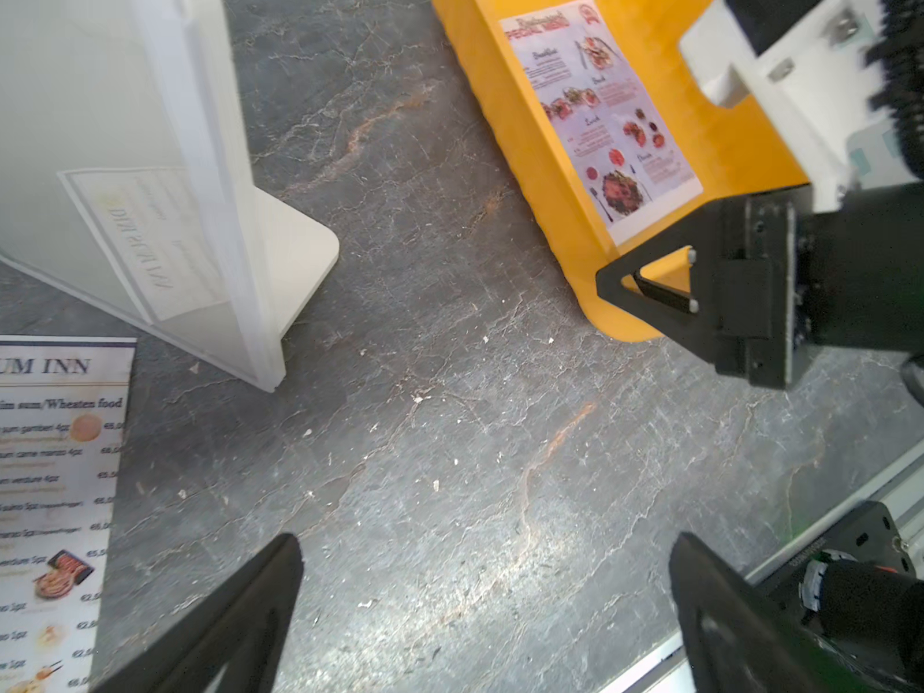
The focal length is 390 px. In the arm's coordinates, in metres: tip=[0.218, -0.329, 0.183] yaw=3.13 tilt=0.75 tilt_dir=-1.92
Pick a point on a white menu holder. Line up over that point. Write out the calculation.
White menu holder: pixel (85, 155)
Where the gripper would land: (405, 480)
Offset right in the image ≈ -0.115 m
Offset up in the image ≈ 0.105 m
Image right, in the arm's axes = (cos(yaw), sin(yaw)) = (cos(3.13), sin(3.13)) = (-1.000, 0.012)
Image up, in the arm's axes = (-sin(yaw), cos(yaw)) = (-0.012, -1.000)
Move = offset right × image right + offset up × image up = -0.115 × (-1.000, 0.012) + 0.105 × (-0.012, -1.000) = (0.114, -0.106) m
Goal = tip + move = (0.218, -0.329) + (0.114, -0.106) = (0.332, -0.435) m
Length of the move = √(0.114² + (-0.106)²) = 0.156 m
Lined up before the move (within 0.02 m)? 0.156 ≥ 0.02, so no
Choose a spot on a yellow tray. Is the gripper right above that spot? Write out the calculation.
Yellow tray: pixel (701, 128)
Where the gripper would land: (405, 480)
Offset right in the image ≈ 0.264 m
Offset up in the image ≈ 0.291 m
Image right, in the arm's axes = (cos(yaw), sin(yaw)) = (cos(3.13), sin(3.13)) = (-1.000, 0.012)
Image up, in the arm's axes = (-sin(yaw), cos(yaw)) = (-0.012, -1.000)
Move = offset right × image right + offset up × image up = 0.264 × (-1.000, 0.012) + 0.291 × (-0.012, -1.000) = (-0.267, -0.288) m
Goal = tip + move = (0.218, -0.329) + (-0.267, -0.288) = (-0.049, -0.617) m
Length of the move = √((-0.267)² + (-0.288)²) = 0.393 m
Lined up (within 0.02 m)? 0.393 ≥ 0.02, so no
